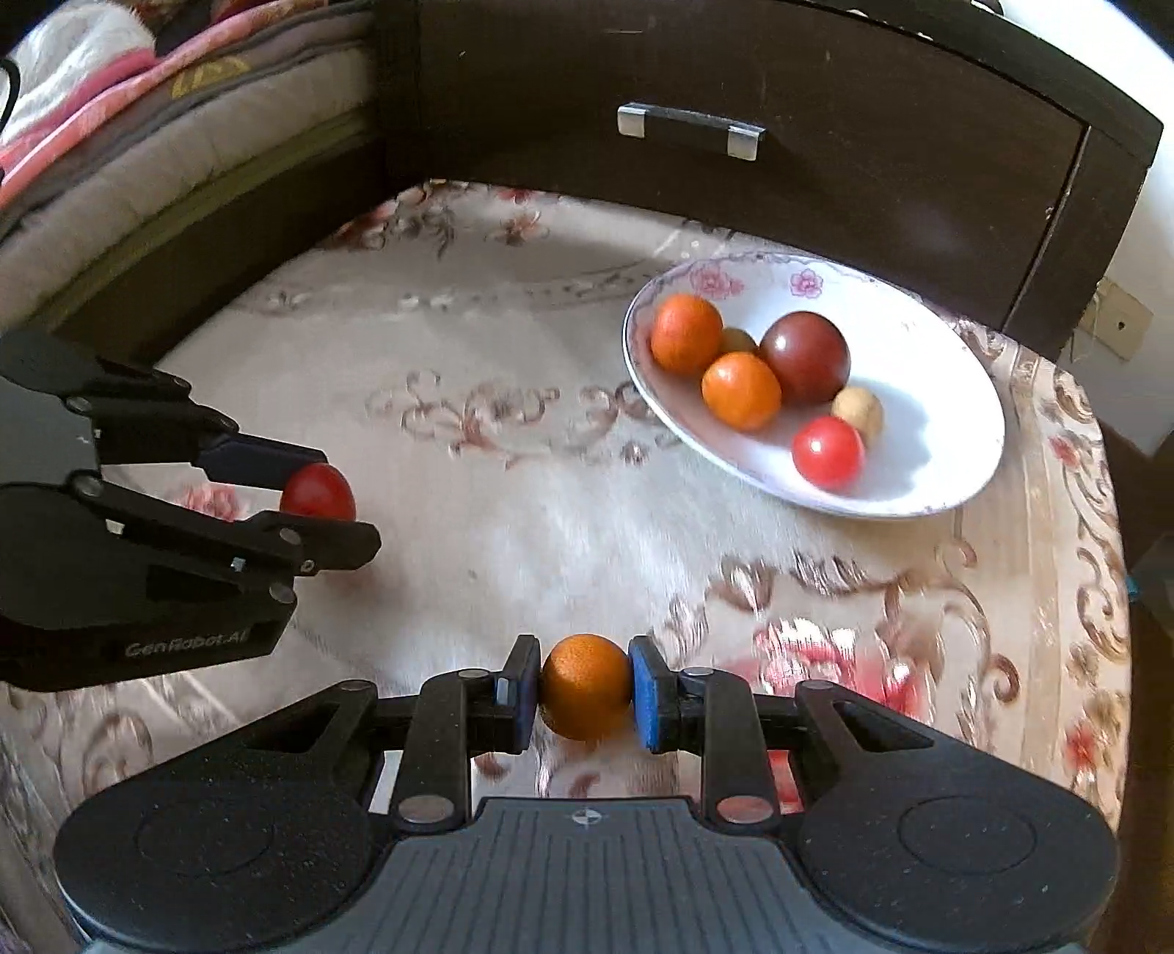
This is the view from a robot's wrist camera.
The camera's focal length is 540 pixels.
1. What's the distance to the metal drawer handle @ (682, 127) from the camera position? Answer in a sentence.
The camera is separated from the metal drawer handle @ (682, 127) by 26.4 centimeters.
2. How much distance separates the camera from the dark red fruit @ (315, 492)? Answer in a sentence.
In camera coordinates, the dark red fruit @ (315, 492) has a depth of 17.7 centimeters.
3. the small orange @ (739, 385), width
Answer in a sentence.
Edge to edge, the small orange @ (739, 385) spans 3.3 centimeters.
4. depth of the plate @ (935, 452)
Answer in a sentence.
Along the camera's viewing axis, the plate @ (935, 452) is 21.2 centimeters out.
